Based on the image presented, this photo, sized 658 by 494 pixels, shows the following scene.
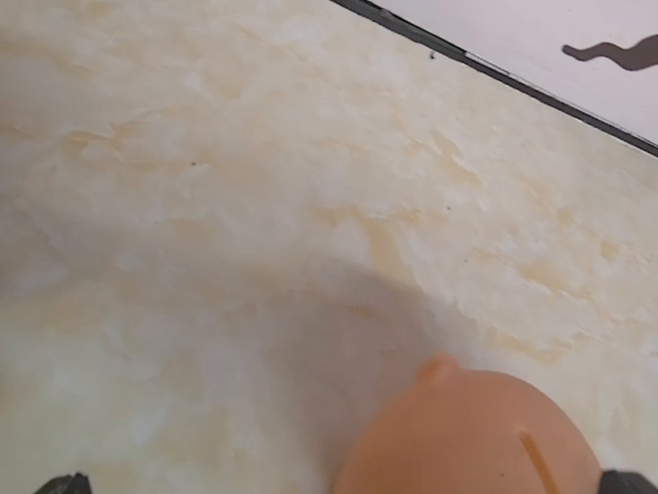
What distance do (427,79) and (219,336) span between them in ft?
0.83

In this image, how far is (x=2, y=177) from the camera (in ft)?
0.93

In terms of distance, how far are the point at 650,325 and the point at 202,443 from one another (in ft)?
0.97

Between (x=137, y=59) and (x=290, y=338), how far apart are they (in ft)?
0.64

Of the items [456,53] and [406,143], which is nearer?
[406,143]

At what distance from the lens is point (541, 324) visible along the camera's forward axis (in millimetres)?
339

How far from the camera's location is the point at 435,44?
458 mm

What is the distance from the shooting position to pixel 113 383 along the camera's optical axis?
25.4 cm

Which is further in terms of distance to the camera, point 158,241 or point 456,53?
point 456,53

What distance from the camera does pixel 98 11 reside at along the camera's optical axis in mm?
354

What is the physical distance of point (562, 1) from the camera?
1.398ft

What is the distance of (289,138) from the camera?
0.35 m

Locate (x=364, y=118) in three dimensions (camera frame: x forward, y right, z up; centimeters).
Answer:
(37.7, 2.5, 8.6)

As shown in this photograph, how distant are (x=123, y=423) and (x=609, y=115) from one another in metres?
0.46

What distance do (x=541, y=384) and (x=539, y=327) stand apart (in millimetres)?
35

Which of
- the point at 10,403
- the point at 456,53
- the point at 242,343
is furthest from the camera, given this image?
the point at 456,53

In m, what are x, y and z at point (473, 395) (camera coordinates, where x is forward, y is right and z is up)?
(0.198, 0.052, -0.049)

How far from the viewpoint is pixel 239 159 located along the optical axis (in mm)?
331

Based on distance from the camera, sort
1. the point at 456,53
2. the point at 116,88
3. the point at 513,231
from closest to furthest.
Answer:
the point at 116,88 < the point at 513,231 < the point at 456,53

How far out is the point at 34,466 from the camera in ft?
0.76

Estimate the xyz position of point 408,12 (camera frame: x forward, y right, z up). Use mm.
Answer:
(462, 70, 194)

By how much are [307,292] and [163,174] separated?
10.4cm
